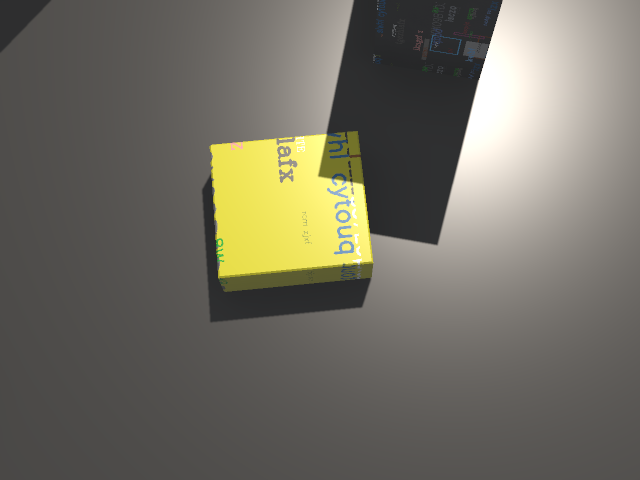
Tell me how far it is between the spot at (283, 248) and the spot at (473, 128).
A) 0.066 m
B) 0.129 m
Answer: B
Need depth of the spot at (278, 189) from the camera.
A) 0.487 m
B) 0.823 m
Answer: A
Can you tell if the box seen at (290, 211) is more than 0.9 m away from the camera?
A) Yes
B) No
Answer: B
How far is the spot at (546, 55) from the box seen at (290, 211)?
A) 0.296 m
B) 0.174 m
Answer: B
